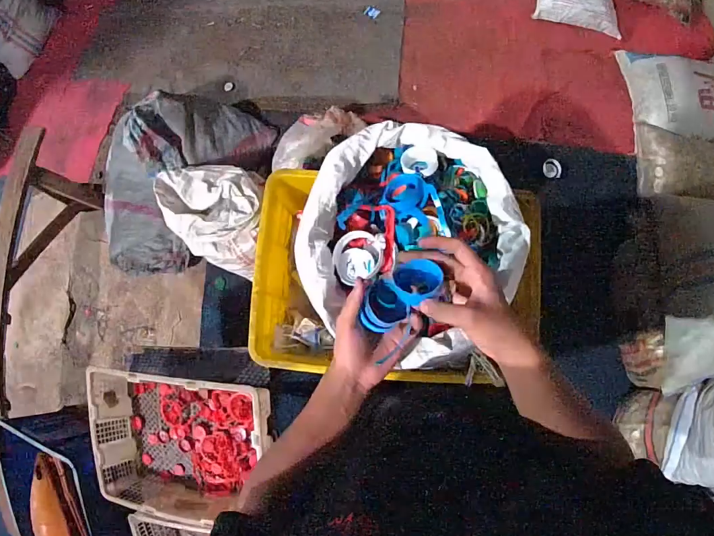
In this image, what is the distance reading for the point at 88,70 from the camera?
1861mm

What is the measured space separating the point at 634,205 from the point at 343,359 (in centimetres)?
125.6

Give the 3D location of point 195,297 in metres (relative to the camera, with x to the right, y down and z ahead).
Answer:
(-0.618, 0.125, 1.491)

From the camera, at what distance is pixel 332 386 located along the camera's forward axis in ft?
1.61

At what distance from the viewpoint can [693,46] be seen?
1356 millimetres

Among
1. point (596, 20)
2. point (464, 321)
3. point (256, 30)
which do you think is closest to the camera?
point (464, 321)

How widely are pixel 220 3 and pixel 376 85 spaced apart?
1015 millimetres

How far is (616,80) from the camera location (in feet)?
4.59

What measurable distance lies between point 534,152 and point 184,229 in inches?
50.46

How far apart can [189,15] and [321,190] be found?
1.79 m

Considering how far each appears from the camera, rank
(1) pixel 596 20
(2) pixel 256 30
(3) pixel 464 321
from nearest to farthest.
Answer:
(3) pixel 464 321 < (1) pixel 596 20 < (2) pixel 256 30

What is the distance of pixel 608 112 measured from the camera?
1367mm

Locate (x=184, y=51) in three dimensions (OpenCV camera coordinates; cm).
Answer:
(-87.4, -98.6, 166.2)

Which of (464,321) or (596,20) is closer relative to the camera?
(464,321)

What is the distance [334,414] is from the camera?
484 millimetres

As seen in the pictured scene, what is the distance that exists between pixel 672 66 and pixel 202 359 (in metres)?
1.96

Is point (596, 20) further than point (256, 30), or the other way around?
point (256, 30)

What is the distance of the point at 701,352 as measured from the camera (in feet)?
2.74

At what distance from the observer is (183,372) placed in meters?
0.97

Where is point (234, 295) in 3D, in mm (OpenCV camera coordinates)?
(-453, 109, 1474)

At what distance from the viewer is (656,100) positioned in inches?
46.98

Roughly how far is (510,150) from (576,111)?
34.4 cm
